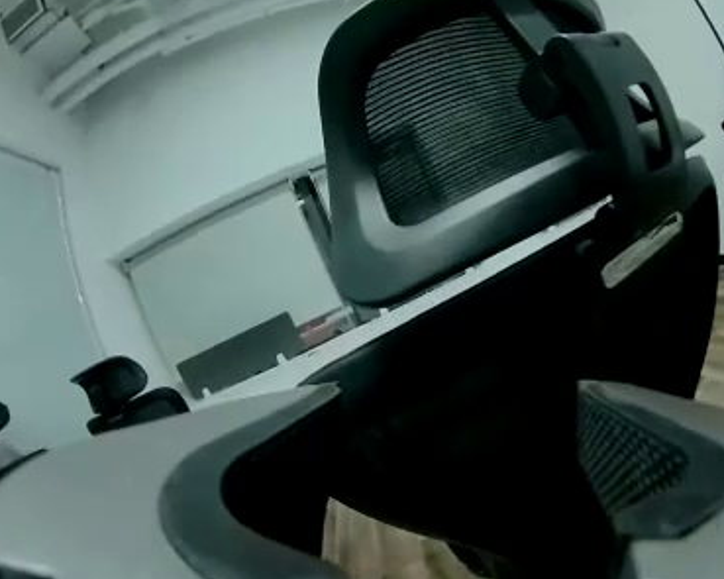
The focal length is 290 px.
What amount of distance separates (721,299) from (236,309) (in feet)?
10.31

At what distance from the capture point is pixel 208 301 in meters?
2.05

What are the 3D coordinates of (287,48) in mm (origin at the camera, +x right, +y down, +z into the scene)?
(-643, -1627, 1753)

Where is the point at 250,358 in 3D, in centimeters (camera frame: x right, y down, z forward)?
(-68.0, 41.5, 187.3)

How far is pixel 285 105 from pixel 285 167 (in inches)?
17.18

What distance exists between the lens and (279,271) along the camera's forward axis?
2030 mm

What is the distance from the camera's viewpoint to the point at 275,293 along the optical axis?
2.04 m

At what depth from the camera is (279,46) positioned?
175.3 centimetres

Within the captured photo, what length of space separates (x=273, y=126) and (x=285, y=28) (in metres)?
0.80

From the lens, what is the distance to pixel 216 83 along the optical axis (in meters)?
1.79

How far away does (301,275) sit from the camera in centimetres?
203.2

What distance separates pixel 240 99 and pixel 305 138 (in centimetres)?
55.4

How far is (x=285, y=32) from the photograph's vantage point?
5.714 feet

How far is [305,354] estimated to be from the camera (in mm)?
1803

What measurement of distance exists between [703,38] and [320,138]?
2.53 metres

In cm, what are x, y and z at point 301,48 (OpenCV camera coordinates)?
(-54.5, -163.2, 175.1)

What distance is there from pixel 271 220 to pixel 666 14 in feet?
9.66

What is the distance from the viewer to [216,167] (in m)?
1.84
